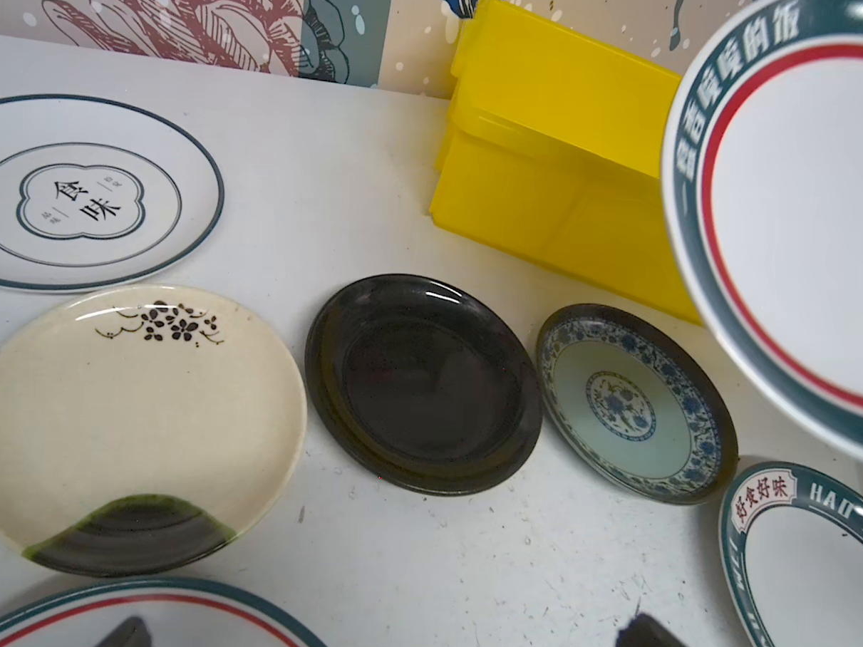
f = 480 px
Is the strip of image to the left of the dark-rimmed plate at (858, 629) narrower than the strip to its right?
No.
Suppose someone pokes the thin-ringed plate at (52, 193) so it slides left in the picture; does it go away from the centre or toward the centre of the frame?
Away from the centre.
